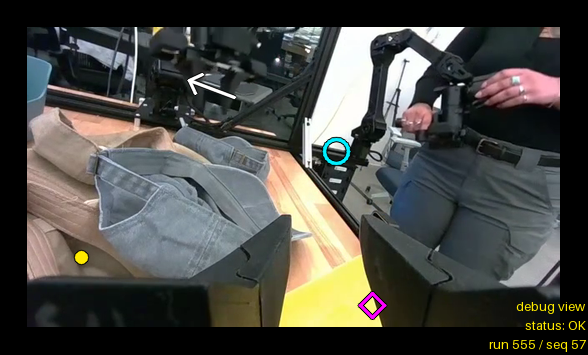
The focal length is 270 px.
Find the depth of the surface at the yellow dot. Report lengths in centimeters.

About 25.5 cm.

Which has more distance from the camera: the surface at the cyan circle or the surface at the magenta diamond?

The surface at the cyan circle.

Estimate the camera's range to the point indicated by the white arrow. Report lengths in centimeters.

About 42.9 cm.

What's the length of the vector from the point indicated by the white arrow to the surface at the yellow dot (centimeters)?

About 29.3 cm.

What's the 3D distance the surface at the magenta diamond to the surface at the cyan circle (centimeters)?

About 69.4 cm.

